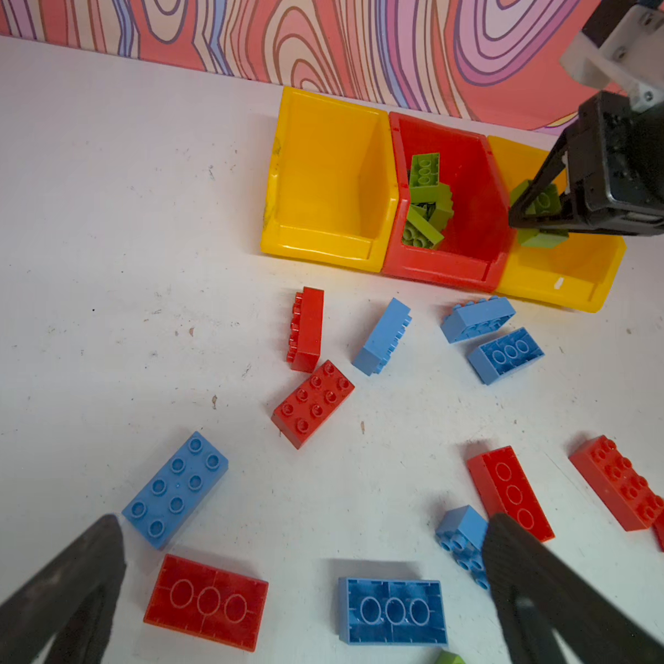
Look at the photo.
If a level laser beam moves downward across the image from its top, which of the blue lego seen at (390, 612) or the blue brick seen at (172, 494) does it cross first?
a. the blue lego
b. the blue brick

b

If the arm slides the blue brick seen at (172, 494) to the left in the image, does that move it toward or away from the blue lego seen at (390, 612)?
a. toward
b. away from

b

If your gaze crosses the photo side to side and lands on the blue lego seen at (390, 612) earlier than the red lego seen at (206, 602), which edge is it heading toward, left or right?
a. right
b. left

b

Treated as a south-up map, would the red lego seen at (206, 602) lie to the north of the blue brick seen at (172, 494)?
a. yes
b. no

a

